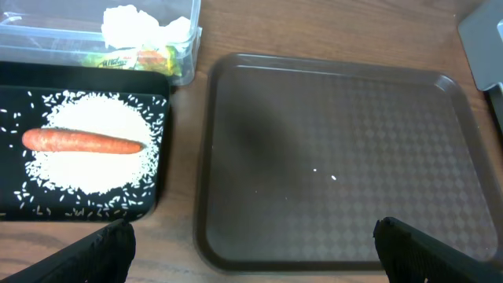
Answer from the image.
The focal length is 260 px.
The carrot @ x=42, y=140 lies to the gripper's left.
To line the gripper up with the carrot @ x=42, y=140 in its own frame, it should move 24.5 centimeters to the left and 5.6 centimeters down.
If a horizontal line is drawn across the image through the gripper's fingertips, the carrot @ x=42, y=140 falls above it.
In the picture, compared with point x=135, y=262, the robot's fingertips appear higher.
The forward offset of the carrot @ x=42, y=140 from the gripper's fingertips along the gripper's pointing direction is 19.4 centimeters.
